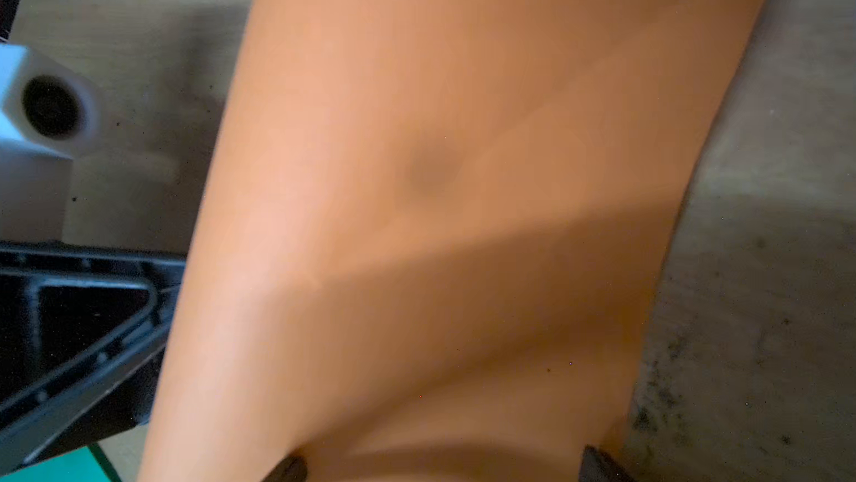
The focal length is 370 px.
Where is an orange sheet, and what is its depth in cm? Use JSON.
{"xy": [480, 87], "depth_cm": 8.2}
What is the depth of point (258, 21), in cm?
8.5
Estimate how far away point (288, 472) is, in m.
0.086
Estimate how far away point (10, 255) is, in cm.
10.0
